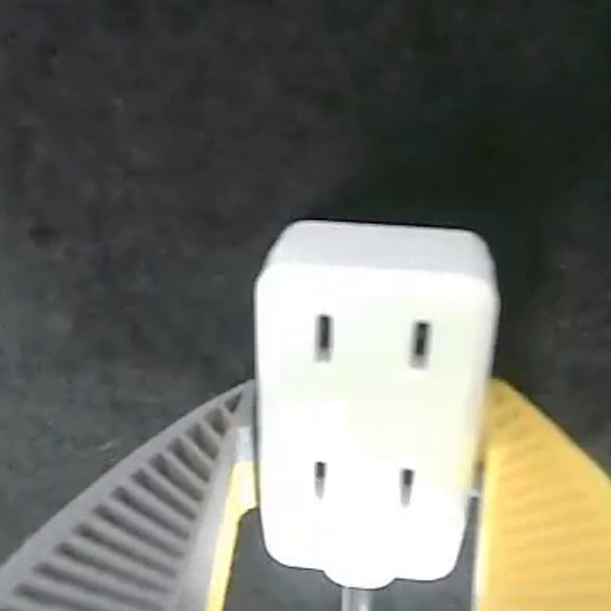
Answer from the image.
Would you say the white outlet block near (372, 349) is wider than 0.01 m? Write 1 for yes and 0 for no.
1
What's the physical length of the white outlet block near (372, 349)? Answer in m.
0.056 m
